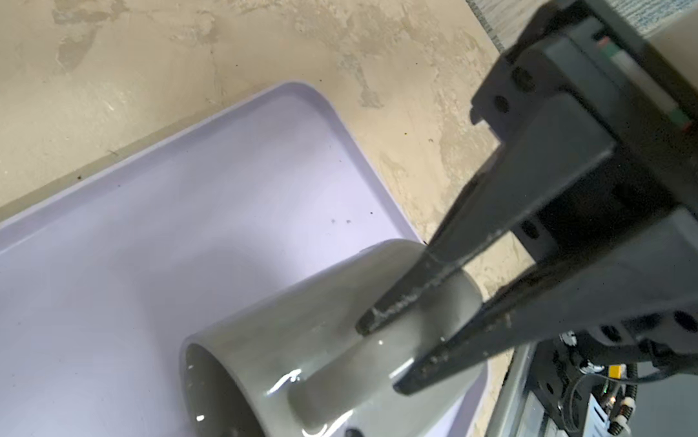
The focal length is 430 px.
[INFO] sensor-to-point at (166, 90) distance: 263 millimeters
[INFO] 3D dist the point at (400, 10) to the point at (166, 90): 319 millimeters
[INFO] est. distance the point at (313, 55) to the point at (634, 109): 290 millimeters
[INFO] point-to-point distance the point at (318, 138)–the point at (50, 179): 185 millimeters
